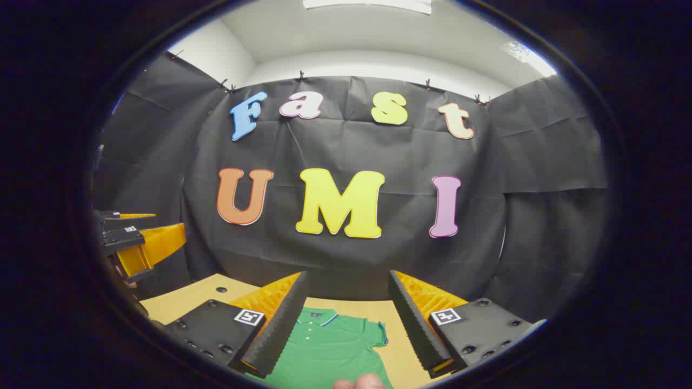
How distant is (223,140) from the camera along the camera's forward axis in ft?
2.37

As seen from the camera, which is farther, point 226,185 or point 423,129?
point 423,129

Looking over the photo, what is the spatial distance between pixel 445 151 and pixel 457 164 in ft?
0.32

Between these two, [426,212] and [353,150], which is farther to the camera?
[353,150]

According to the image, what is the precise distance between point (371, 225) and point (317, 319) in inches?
18.69

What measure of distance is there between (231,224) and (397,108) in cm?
107.9

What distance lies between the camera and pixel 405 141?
0.76 metres

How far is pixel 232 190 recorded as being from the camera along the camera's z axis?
0.69m

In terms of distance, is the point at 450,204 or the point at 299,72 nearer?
the point at 450,204

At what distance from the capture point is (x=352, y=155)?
0.75 m

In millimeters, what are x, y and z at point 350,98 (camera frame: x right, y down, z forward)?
(21, -631, 805)

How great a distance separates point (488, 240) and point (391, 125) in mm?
849

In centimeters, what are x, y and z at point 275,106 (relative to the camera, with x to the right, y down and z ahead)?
(-39.5, -58.9, 77.5)

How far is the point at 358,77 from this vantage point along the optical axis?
835 mm

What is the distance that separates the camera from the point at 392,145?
0.76 metres

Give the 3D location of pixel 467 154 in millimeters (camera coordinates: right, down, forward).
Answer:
(642, -269, 729)

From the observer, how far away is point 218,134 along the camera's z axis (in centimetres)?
69.9

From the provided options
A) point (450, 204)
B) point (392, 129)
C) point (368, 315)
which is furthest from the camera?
point (392, 129)

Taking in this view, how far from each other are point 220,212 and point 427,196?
95.7cm

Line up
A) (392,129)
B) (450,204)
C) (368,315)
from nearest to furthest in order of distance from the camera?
(368,315), (450,204), (392,129)

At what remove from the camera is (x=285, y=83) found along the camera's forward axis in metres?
0.81

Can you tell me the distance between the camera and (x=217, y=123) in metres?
0.69

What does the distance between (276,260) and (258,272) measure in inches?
4.95
